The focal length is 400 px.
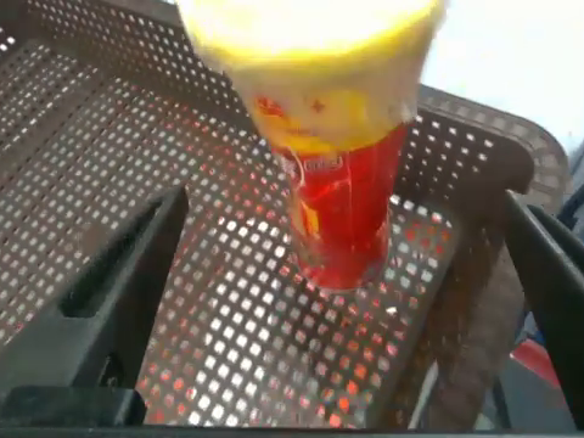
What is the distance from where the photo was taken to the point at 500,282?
0.610 ft

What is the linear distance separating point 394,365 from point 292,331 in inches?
2.81

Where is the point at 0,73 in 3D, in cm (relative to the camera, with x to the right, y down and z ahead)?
(-30.6, -15.3, 42.9)

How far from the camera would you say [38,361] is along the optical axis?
0.071 m

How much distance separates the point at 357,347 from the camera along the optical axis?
26.4 cm

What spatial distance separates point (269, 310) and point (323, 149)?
0.621 feet

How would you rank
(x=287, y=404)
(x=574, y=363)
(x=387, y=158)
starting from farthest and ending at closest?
(x=287, y=404), (x=387, y=158), (x=574, y=363)

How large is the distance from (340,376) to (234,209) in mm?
149

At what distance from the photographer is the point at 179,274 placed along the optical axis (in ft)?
1.005

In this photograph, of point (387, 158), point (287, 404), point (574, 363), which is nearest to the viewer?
point (574, 363)

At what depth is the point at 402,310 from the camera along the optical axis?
0.883 ft

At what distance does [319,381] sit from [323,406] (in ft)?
0.051

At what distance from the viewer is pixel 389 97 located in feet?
0.338

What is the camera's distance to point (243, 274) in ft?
0.977

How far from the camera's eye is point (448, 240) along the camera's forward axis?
284mm

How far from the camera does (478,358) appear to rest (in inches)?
6.80

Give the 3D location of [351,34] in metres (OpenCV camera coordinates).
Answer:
(0.013, -0.039, 0.084)

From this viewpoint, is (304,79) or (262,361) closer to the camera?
(304,79)

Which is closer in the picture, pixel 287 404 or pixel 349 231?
pixel 349 231

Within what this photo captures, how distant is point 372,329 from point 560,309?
0.599 ft

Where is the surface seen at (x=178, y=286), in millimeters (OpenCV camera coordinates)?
(-85, 51, 302)

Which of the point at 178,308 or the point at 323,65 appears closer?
the point at 323,65
